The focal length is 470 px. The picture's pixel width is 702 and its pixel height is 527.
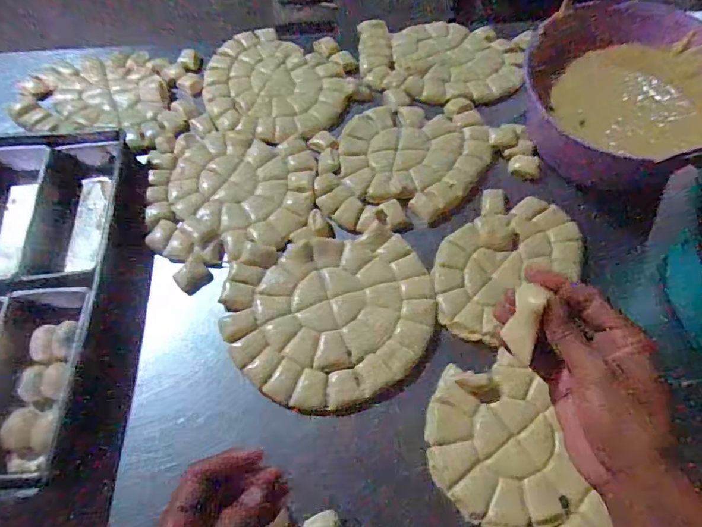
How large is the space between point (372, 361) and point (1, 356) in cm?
40.9

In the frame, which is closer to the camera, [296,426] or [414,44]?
[296,426]

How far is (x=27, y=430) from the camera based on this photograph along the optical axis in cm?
49.8

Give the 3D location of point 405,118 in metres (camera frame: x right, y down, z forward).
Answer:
(0.081, -0.215, 0.696)

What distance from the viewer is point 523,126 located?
0.66 meters

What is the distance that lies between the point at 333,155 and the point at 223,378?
13.20 inches

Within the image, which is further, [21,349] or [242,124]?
[242,124]

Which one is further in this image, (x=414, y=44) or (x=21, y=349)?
(x=414, y=44)

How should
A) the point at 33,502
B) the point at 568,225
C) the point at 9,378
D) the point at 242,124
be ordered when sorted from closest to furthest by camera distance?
the point at 33,502 → the point at 9,378 → the point at 568,225 → the point at 242,124

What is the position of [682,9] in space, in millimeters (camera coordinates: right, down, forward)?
(430, -329, 611)

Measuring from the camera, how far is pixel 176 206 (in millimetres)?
625

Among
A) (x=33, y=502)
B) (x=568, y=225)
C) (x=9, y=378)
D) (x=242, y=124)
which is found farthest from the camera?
(x=242, y=124)

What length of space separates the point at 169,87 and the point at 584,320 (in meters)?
0.67

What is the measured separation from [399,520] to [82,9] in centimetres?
95.9

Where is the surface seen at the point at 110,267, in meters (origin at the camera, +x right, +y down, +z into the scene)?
(-0.281, 0.005, 0.551)

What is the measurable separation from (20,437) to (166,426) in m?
0.15

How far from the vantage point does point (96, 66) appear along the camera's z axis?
0.75 metres

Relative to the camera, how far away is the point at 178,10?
928 mm

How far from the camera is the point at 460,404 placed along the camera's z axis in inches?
20.16

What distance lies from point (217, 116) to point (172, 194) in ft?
0.50

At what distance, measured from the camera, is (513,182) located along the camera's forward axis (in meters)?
0.65

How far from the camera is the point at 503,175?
65.7cm

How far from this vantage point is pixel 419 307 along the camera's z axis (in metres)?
0.56
